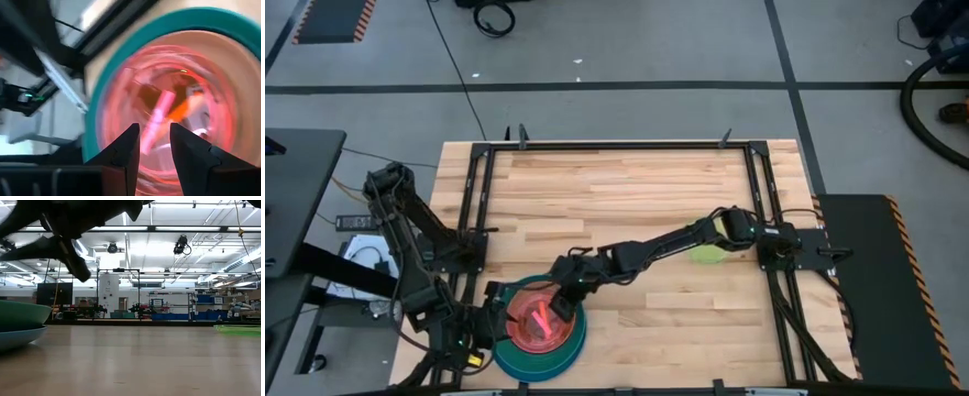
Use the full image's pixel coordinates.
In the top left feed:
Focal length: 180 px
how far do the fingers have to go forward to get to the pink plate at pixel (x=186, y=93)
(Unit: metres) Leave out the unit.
0.075
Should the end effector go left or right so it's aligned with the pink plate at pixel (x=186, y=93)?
right
